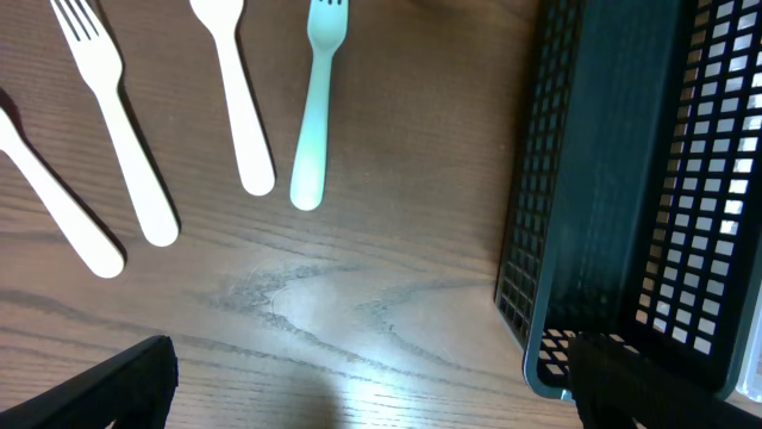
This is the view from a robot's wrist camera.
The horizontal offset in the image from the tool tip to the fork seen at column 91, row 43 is 19 centimeters to the left.
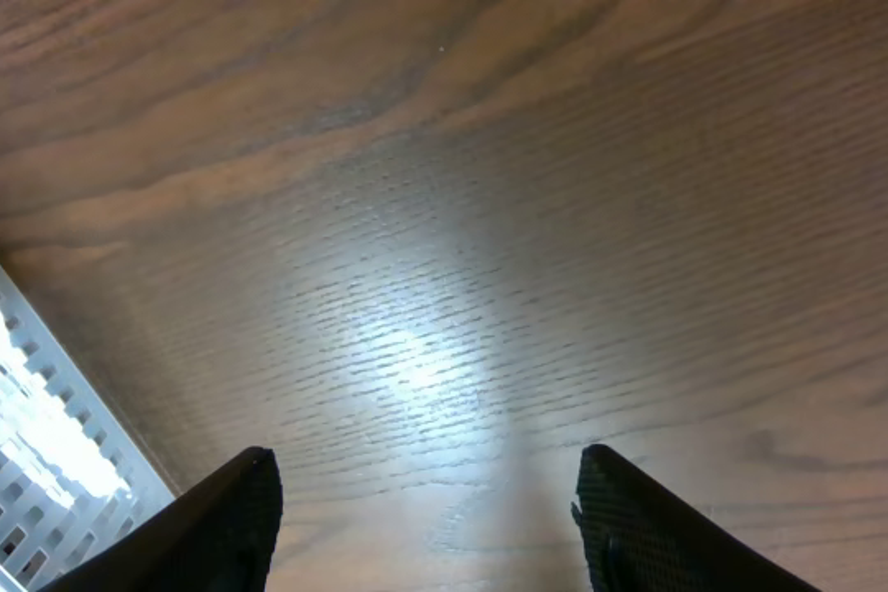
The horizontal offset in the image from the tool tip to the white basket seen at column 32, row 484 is 16 centimeters to the left.
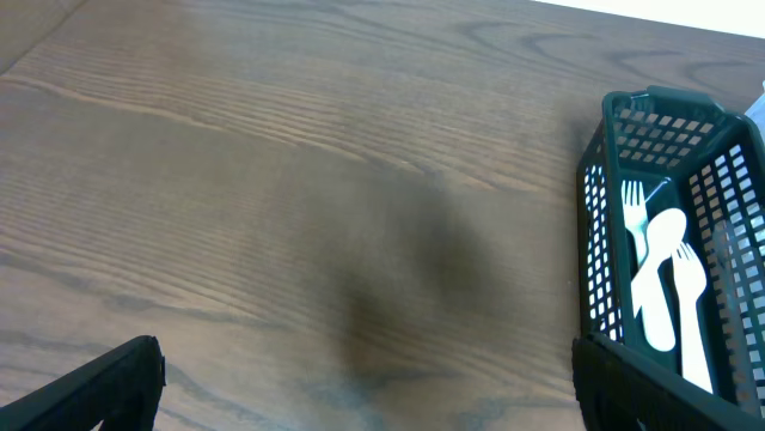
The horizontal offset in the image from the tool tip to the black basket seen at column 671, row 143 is 27 centimeters to the right.
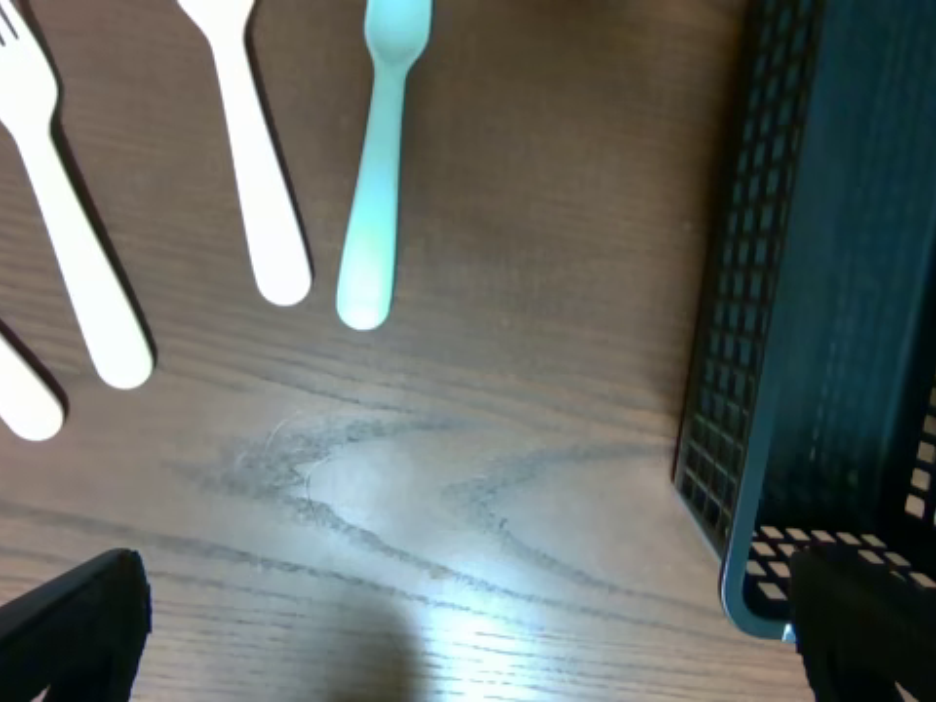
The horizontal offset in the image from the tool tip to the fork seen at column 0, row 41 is 19 centimeters to the left.
